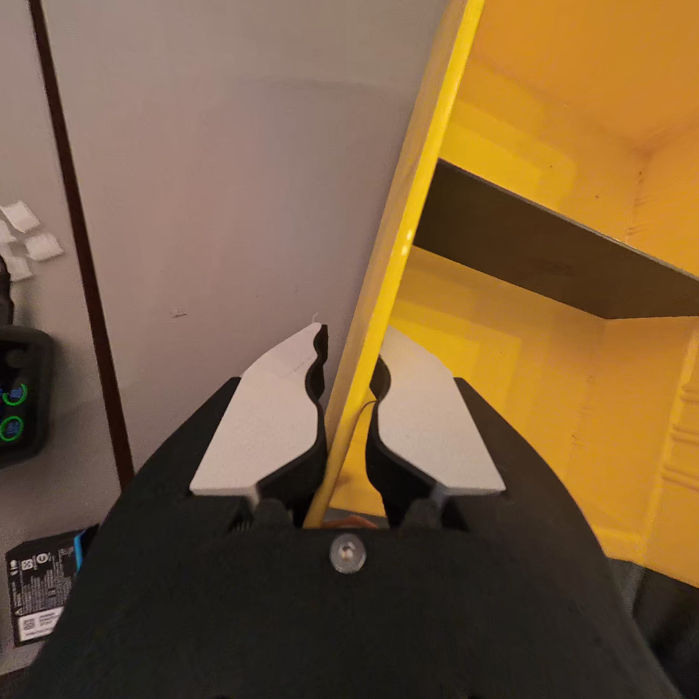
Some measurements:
Checking: how far is point (676, 368) from point (115, 339)? I need it in metres. No need to be exact. Answer in JSON.

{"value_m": 0.34}

Checking: how far is point (552, 7) from point (45, 99)? I need it in metres. No need to be exact. Answer in JSON.

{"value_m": 0.31}

Checking: how far is point (285, 299) from point (571, 392)? I need it in metres. No need to be exact. Answer in JSON.

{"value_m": 0.21}

What's the camera depth reading for point (79, 511)? I need it in metres. No need to be exact. Answer in JSON.

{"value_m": 0.17}

Is point (115, 339) nearer the camera than point (571, 392), or is it the reverse? Answer in JSON.

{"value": "point (115, 339)"}

Distance of point (676, 368) from the lens? I need it in metres. No need to be exact. Answer in JSON.

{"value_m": 0.18}

